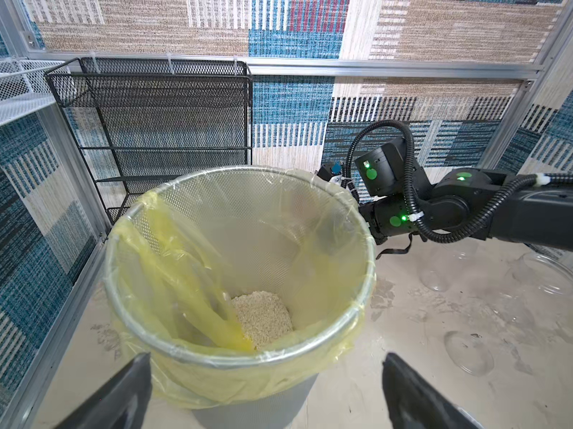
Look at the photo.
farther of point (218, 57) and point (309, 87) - point (309, 87)
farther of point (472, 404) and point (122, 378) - point (472, 404)
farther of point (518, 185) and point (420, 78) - point (420, 78)
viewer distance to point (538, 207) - 0.263 m
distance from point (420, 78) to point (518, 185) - 0.486 m
